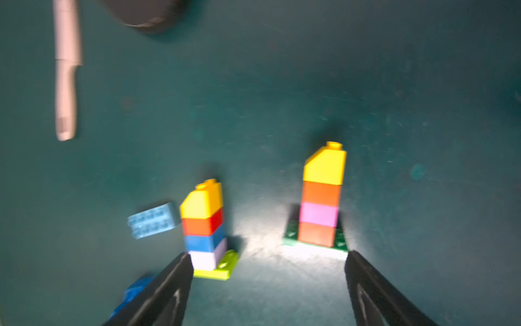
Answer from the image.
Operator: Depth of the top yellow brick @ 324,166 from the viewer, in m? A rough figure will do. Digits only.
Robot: 0.16
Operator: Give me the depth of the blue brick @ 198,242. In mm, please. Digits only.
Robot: 205
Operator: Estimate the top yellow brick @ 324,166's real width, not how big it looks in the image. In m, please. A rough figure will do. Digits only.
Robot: 0.03
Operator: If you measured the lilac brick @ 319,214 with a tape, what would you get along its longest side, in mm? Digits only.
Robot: 33
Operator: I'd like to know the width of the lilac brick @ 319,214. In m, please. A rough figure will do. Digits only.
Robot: 0.02
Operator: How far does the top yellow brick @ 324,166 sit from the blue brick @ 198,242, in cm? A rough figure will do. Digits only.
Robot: 16
